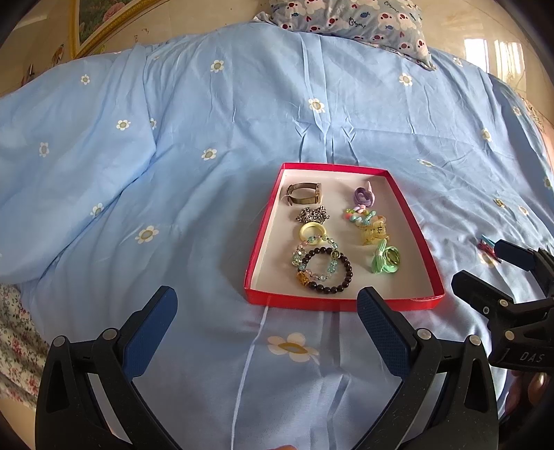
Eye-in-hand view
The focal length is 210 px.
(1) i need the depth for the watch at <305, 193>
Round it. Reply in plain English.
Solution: About 36 cm from the camera.
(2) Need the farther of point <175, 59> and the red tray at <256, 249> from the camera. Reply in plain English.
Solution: Point <175, 59> is farther.
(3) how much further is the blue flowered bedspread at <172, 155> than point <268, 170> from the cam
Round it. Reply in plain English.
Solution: Looks like 12 cm.
